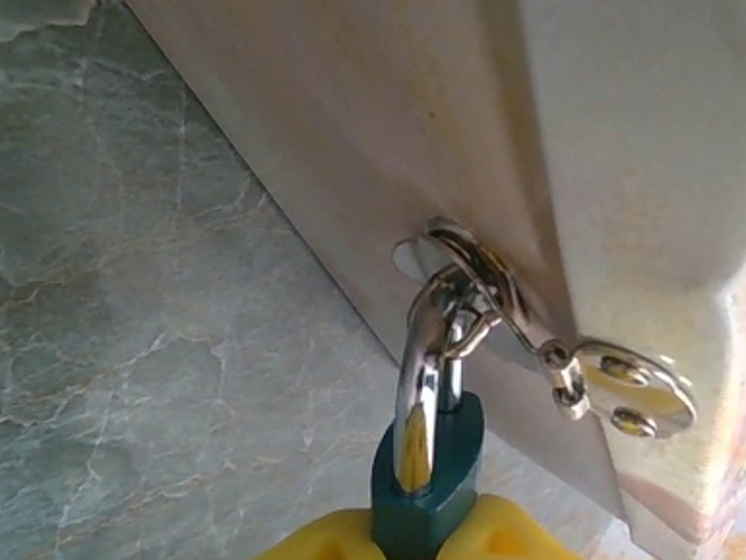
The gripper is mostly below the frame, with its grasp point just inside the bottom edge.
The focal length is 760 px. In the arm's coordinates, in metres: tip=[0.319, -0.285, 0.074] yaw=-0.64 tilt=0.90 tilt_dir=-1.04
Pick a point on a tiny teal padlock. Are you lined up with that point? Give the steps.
Tiny teal padlock: pixel (427, 489)
Spot straight below the gripper: (119, 321)
Gap right in the picture ≈ 0.000 m
Gap up in the picture ≈ 0.018 m, after correcting for the viewing angle (in raw pixels, the point is below the landing spot)
Picture right, in the arm's axes = (cos(yaw), sin(yaw)) = (cos(-0.64), sin(-0.64)) = (0.802, -0.597)
Picture up, in the arm's axes = (-sin(yaw), cos(yaw)) = (0.597, 0.802)
Move = gap right × picture right + gap up × picture up = 0.000 × (0.802, -0.597) + 0.018 × (0.597, 0.802) = (0.011, 0.014) m
Goal = tip + move = (0.319, -0.285) + (0.011, 0.014) = (0.330, -0.271) m
Length of the move = √(0.011² + 0.014²) = 0.018 m
Lined up (within 0.02 m)? 0.018 < 0.02, so yes
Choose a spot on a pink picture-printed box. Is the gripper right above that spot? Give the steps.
Pink picture-printed box: pixel (679, 78)
Spot straight below the gripper: (119, 321)
Gap right in the picture ≈ 0.012 m
Gap up in the picture ≈ 0.065 m
Picture right, in the arm's axes = (cos(yaw), sin(yaw)) = (cos(-0.64), sin(-0.64)) = (0.802, -0.597)
Picture up, in the arm's axes = (-sin(yaw), cos(yaw)) = (0.597, 0.802)
Move = gap right × picture right + gap up × picture up = 0.012 × (0.802, -0.597) + 0.065 × (0.597, 0.802) = (0.048, 0.045) m
Goal = tip + move = (0.319, -0.285) + (0.048, 0.045) = (0.367, -0.240) m
Length of the move = √(0.048² + 0.045²) = 0.066 m
Lined up (within 0.02 m)? 0.066 ≥ 0.02, so no
